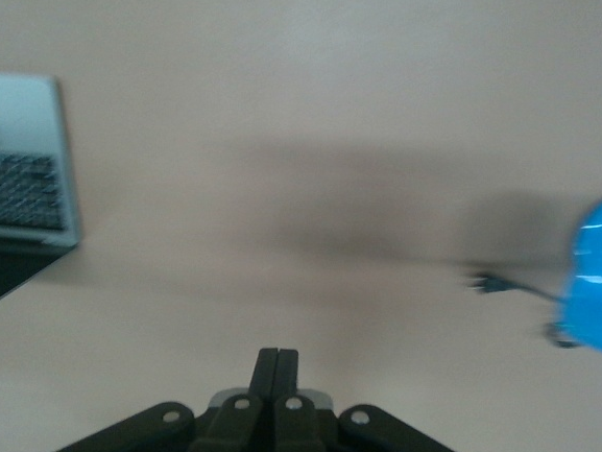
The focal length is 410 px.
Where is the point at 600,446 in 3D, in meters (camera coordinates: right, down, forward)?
(0.442, 0.325, 0.583)

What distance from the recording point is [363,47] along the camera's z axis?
0.427m

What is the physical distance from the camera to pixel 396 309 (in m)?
0.536

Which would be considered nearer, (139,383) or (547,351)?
(547,351)

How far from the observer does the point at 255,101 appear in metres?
0.459

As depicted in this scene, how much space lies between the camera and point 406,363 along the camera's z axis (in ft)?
1.859

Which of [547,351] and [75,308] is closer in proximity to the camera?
[547,351]

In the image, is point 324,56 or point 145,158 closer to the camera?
point 324,56

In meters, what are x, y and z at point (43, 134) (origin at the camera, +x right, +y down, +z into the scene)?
(-0.312, -0.111, 0.489)

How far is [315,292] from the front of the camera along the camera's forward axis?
540mm

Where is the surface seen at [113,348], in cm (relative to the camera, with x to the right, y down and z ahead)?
(-28.4, 18.5, 61.1)

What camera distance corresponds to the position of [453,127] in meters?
0.446

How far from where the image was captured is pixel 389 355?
0.564 meters

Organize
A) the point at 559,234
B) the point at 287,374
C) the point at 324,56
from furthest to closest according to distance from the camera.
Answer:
the point at 559,234 → the point at 324,56 → the point at 287,374

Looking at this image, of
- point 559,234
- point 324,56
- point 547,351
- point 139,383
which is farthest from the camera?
point 139,383

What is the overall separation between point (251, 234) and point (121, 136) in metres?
0.197

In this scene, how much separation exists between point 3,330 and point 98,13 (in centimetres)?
49.2

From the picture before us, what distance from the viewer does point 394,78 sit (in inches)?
17.11

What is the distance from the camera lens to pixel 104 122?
48.6cm

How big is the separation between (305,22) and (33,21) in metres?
0.305

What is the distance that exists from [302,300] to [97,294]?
29.4 cm

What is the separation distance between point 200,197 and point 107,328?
0.861 ft

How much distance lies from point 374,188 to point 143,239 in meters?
0.308
